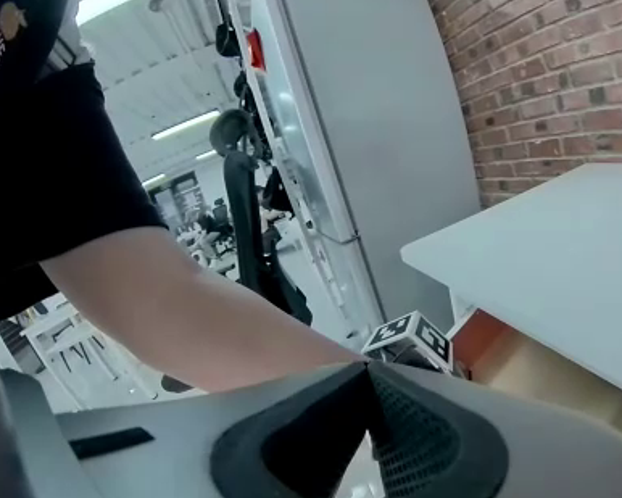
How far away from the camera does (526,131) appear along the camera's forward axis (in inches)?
19.86

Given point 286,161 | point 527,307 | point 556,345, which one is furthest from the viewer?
point 286,161

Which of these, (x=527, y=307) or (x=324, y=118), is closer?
(x=527, y=307)

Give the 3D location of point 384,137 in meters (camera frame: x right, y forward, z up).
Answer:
(0.201, 0.637, 0.321)

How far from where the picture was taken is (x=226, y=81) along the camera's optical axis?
335.6cm

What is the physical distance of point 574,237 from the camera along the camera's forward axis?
7.03 inches

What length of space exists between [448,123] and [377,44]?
338 millimetres

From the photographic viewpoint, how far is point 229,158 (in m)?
0.657

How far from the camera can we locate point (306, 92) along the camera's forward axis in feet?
1.896

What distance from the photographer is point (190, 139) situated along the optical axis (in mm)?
4220

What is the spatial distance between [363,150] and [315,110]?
17.0 centimetres

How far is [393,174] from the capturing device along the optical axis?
66.5 centimetres

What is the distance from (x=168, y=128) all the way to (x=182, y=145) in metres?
0.500

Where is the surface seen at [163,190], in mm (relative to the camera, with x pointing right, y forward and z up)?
(-2949, 4615, 1103)

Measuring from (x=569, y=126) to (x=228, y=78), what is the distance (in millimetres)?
4182

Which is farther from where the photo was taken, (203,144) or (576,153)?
(203,144)

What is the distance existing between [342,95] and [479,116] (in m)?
0.509

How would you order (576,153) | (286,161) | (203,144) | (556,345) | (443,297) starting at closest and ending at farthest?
(556,345), (576,153), (443,297), (286,161), (203,144)

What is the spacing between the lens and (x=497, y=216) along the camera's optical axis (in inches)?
12.05

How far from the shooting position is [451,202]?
0.721m

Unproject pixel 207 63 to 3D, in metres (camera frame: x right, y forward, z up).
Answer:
(-1.511, 2.797, 2.432)

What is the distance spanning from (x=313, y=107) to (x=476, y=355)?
0.675m

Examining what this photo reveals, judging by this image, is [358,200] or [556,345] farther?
[358,200]
